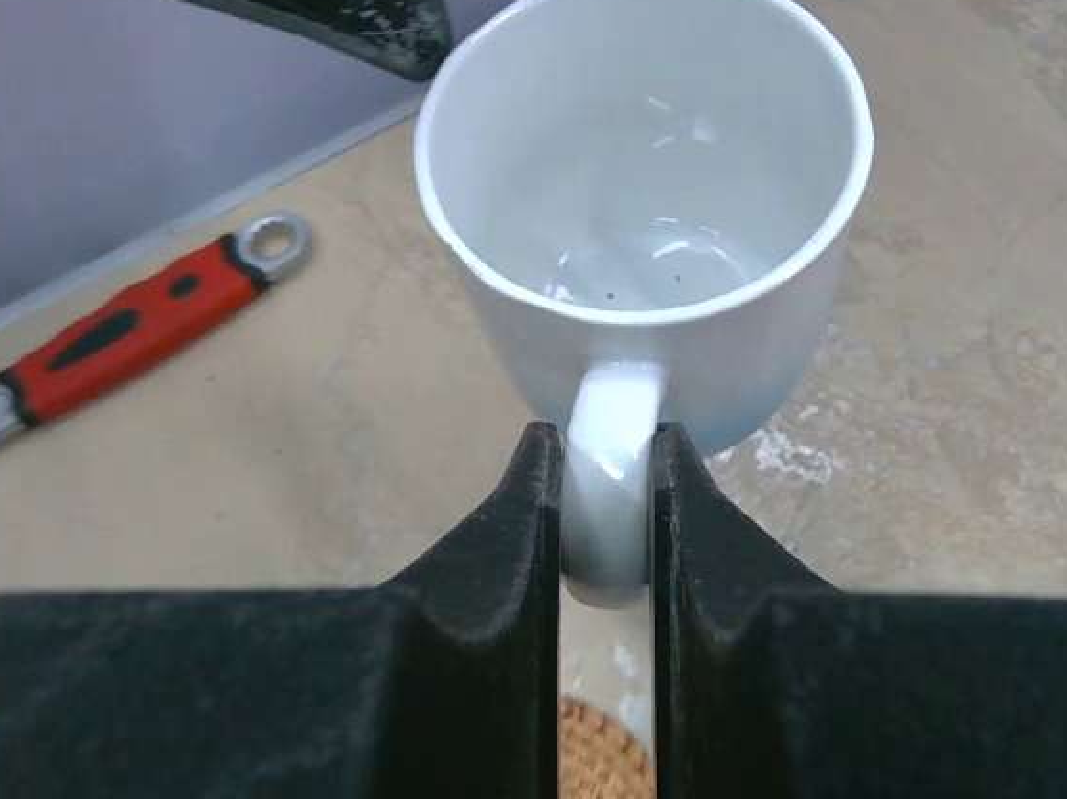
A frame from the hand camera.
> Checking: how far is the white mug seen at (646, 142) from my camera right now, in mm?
Approximately 199 millimetres
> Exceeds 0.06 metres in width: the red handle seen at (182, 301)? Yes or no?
No
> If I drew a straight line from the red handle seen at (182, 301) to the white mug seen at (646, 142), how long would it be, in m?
Approximately 0.240 metres
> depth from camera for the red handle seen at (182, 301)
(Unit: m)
Approximately 0.345 metres
